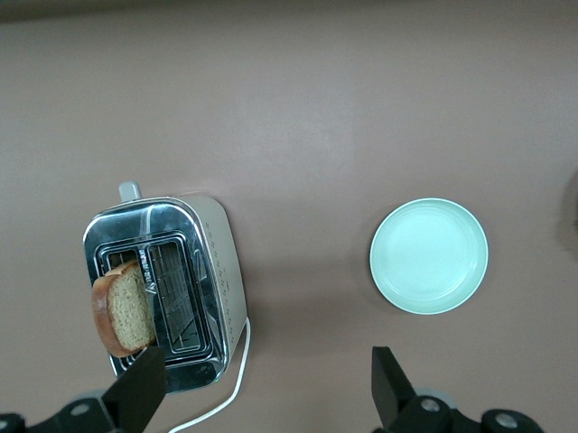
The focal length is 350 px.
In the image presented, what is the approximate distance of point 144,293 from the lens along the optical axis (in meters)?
0.45

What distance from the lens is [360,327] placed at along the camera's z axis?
0.62 meters

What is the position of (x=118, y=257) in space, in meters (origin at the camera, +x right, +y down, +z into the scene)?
(-0.219, 0.047, 0.439)

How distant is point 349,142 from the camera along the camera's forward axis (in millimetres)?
590

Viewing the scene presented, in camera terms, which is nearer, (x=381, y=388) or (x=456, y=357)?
(x=381, y=388)

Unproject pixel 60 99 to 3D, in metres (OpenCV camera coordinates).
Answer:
(-0.394, -0.205, 0.588)

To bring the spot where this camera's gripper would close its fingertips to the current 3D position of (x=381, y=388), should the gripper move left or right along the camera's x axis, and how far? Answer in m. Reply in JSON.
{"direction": "right", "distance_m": 0.045}

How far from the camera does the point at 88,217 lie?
0.61 metres

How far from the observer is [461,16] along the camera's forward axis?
56.8 centimetres

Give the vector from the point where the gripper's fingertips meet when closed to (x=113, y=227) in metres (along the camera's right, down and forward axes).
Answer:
(-0.206, -0.053, 0.258)

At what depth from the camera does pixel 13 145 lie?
0.60 m

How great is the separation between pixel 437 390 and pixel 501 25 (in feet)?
2.09

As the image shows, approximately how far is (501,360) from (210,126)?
65.9 centimetres

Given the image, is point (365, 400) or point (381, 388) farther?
point (365, 400)

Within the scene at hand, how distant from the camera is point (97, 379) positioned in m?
0.64

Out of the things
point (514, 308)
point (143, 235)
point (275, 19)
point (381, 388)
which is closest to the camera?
point (381, 388)

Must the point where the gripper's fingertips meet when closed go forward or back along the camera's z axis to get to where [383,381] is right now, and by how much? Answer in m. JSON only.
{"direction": "back", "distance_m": 0.034}

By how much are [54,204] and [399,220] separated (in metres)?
0.60

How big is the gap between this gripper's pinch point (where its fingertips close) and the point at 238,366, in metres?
0.51

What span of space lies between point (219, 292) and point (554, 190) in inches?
22.83

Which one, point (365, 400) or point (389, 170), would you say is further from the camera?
point (365, 400)

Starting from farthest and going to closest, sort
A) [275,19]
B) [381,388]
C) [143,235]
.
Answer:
1. [275,19]
2. [143,235]
3. [381,388]

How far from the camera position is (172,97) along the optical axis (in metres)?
0.59

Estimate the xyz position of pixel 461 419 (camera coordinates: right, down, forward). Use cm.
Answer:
(5.1, 6.0, 10.4)

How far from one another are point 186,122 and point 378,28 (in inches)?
13.97

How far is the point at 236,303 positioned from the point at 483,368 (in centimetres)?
46.4

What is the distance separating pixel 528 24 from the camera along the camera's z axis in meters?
0.57
